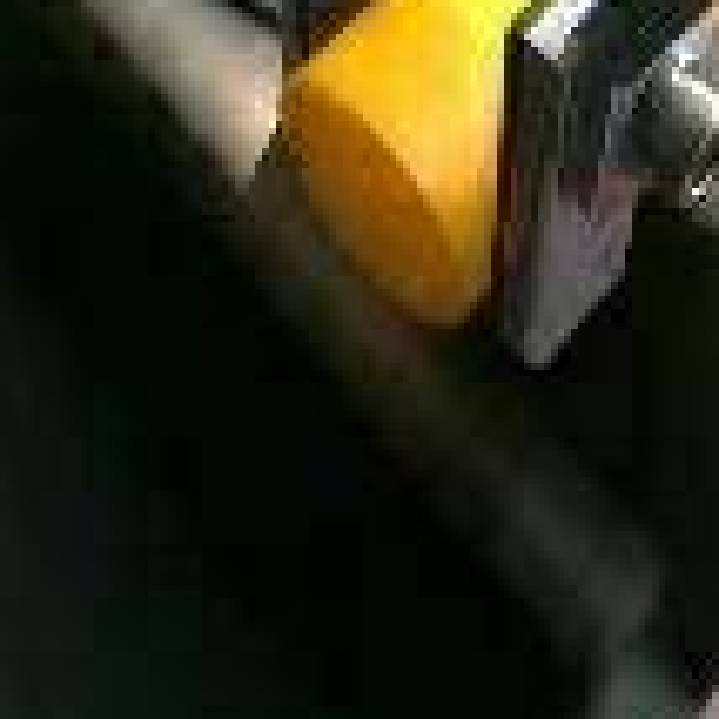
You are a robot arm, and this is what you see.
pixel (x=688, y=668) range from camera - 0.171 m
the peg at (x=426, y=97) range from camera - 0.130 m
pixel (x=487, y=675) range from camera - 0.091 m
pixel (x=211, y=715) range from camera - 0.107 m
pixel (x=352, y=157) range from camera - 0.132 m
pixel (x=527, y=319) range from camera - 0.127 m
